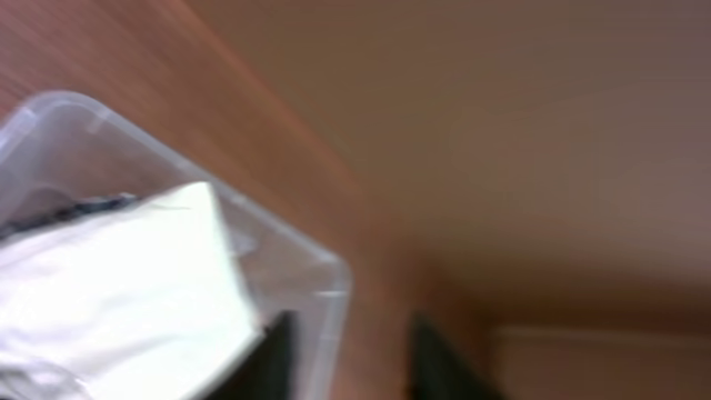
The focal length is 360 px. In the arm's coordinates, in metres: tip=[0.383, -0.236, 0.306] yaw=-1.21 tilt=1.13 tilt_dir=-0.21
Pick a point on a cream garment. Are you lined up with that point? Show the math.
Cream garment: at (127, 309)
Going straight down, the gripper lands at: (54, 343)
Offset right in the image ≈ 0.007 m
Offset up in the image ≈ 0.020 m
Image right, in the arm's axes = (cos(yaw), sin(yaw)) = (cos(-1.21), sin(-1.21)) = (0.353, -0.936)
Image up, in the arm's axes = (-sin(yaw), cos(yaw)) = (0.936, 0.353)
Move = offset right * image right + offset up * image up = 0.007 * (0.353, -0.936) + 0.020 * (0.936, 0.353) = (0.021, 0.001) m
New position = tip + move = (0.383, -0.236) + (0.021, 0.001) = (0.404, -0.235) m
Length of the move = sqrt(0.021^2 + 0.001^2) = 0.021 m
Lined up (within 0.02 m)? 0.021 >= 0.02, so no
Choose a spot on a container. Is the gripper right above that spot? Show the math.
Container: at (78, 155)
Going straight down, the gripper lands at: (54, 343)
Offset right in the image ≈ -0.039 m, after correcting for the viewing angle (in raw pixels, the point is right of the landing spot)
Offset up in the image ≈ 0.123 m
Image right, in the arm's axes = (cos(yaw), sin(yaw)) = (cos(-1.21), sin(-1.21)) = (0.353, -0.936)
Image up, in the arm's axes = (-sin(yaw), cos(yaw)) = (0.936, 0.353)
Move = offset right * image right + offset up * image up = -0.039 * (0.353, -0.936) + 0.123 * (0.936, 0.353) = (0.101, 0.080) m
New position = tip + move = (0.383, -0.236) + (0.101, 0.080) = (0.484, -0.156) m
Length of the move = sqrt(0.101^2 + 0.080^2) = 0.129 m
Lined up (within 0.02 m)? 0.129 >= 0.02, so no
